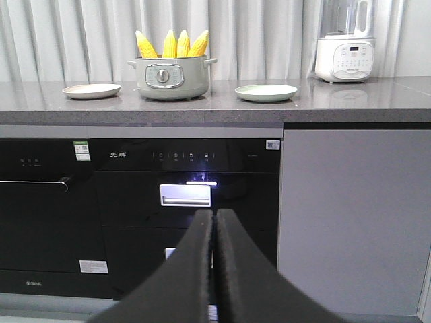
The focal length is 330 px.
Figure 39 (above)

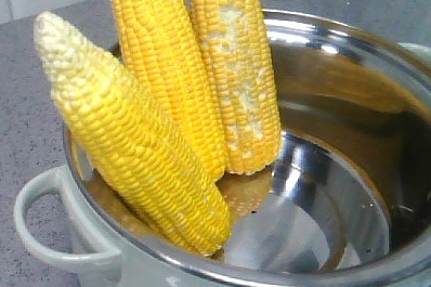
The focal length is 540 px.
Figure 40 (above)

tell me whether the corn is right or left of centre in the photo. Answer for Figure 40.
Left
